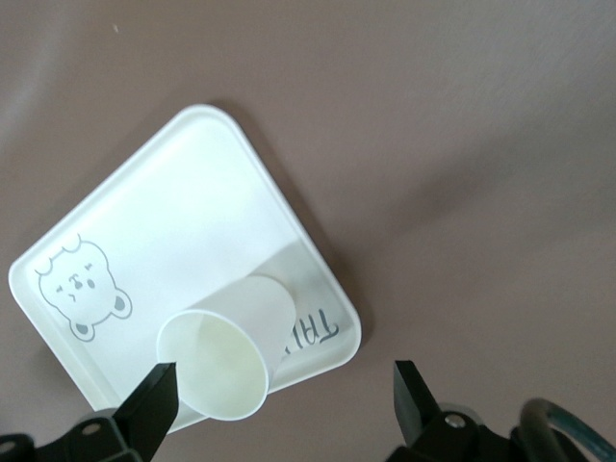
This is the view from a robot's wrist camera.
Tell which is farther away: point (19, 372) or point (359, 181). Format: JSON
Answer: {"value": "point (19, 372)"}
In this picture, how far from the camera is point (155, 35), in centimeters? A rough figure will do. Format: JSON
Answer: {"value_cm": 27}
Please report the distance between the lens and point (512, 220). Measure in centimeters. A rough figure will do. Format: JSON
Answer: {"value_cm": 23}
